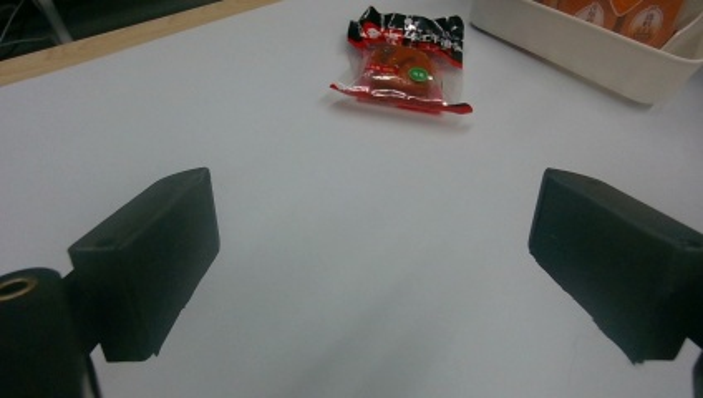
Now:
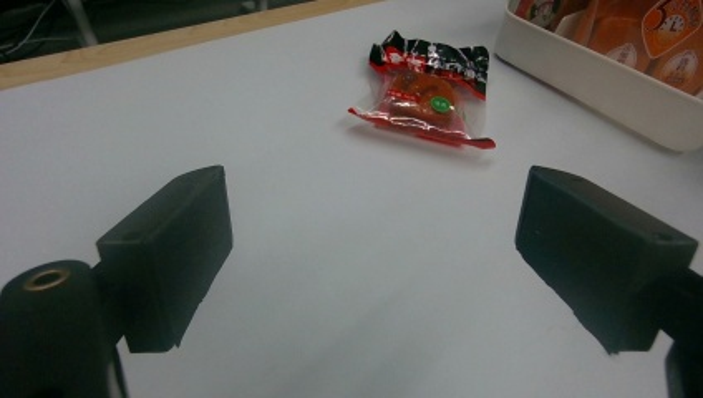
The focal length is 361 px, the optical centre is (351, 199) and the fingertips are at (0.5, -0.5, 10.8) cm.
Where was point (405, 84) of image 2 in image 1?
[383, 57]
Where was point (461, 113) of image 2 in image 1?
[439, 82]
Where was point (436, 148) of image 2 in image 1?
[417, 117]
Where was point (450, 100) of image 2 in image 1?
[427, 70]
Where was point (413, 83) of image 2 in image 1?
[391, 56]
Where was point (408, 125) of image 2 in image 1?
[389, 96]
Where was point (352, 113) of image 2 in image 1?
[334, 89]
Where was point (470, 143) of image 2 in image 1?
[448, 109]
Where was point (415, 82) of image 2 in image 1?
[393, 55]
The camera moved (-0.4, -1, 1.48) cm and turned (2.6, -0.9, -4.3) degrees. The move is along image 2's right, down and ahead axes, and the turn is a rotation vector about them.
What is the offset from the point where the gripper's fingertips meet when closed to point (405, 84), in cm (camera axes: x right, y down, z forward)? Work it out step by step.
In image 1: (383, 57)
Lens distortion: small
With the camera's turn undone = (383, 57) rotated by (-2.6, 0.9, 4.3) degrees = (398, 78)
Shift in x = 398 − 405 = -7 px, too small to triangulate
Depth by eye ≈ 30.6 cm
Right of the camera = (x − centre x) × depth ÷ focal length = (405 − 351) × 30.6 ÷ 361 = 4.6 cm
Down from the camera = (y − centre y) × depth ÷ focal length = (84 − 199) × 30.6 ÷ 361 = -9.7 cm
Offset = (right, down, depth) − fingertips = (4.6, -9.7, 30.6) − (0.5, -0.5, 10.8) = (4.1, -9.2, 19.8) cm
If I closed now, would that point be between the fingertips? no
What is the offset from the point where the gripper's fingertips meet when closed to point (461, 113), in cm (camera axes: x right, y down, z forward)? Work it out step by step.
In image 1: (439, 82)
Lens distortion: small
With the camera's turn undone = (439, 82) rotated by (-2.6, 0.9, 4.3) degrees = (452, 106)
Shift in x = 452 − 461 = -9 px, too small to triangulate
Depth by eye ≈ 30.4 cm
Right of the camera = (x − centre x) × depth ÷ focal length = (461 − 351) × 30.4 ÷ 361 = 9.3 cm
Down from the camera = (y − centre y) × depth ÷ focal length = (113 − 199) × 30.4 ÷ 361 = -7.2 cm
Offset = (right, down, depth) − fingertips = (9.3, -7.2, 30.4) − (0.5, -0.5, 10.8) = (8.8, -6.7, 19.6) cm
If I closed now, would that point be between the fingertips? no
